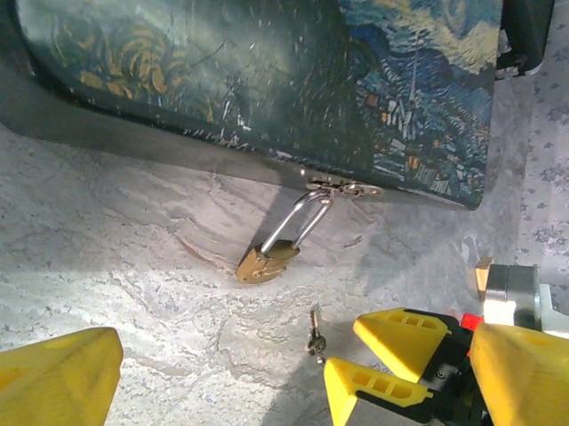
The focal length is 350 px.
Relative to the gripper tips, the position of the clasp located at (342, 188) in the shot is higher.
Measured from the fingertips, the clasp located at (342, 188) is 8 centimetres away.
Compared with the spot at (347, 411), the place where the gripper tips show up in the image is higher.
